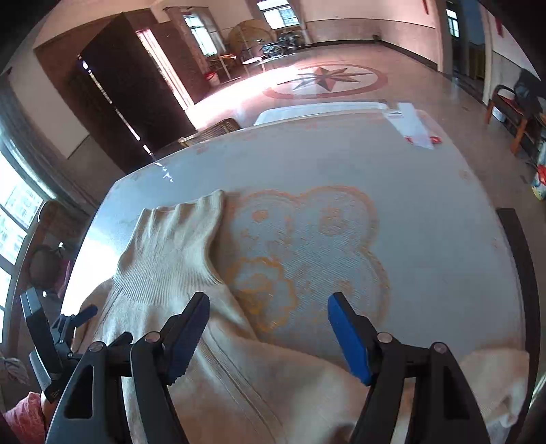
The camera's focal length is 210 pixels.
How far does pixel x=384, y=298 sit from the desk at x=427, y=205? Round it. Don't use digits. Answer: Fourteen centimetres
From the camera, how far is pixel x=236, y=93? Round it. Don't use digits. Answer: Three hundred eighteen centimetres
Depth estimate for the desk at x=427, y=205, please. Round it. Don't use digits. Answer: Twenty-two centimetres
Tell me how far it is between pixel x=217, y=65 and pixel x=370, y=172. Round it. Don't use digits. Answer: Five hundred forty-nine centimetres
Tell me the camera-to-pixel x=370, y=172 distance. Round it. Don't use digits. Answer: Twenty-eight centimetres
